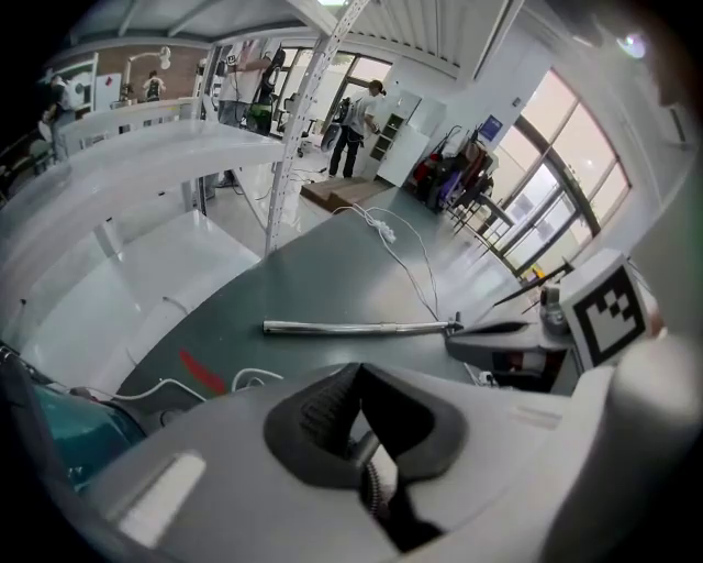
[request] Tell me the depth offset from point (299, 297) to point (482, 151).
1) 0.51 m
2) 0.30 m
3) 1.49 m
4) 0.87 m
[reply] 3
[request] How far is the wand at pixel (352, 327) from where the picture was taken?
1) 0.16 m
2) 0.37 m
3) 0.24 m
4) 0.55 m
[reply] 4
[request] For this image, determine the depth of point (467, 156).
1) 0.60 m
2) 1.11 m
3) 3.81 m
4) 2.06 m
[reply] 4
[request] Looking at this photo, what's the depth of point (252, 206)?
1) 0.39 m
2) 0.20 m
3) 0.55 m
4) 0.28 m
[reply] 3
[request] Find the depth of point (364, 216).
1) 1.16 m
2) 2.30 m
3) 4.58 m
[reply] 1
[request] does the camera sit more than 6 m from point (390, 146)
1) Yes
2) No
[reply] 2
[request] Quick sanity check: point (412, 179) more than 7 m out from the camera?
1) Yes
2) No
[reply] 2
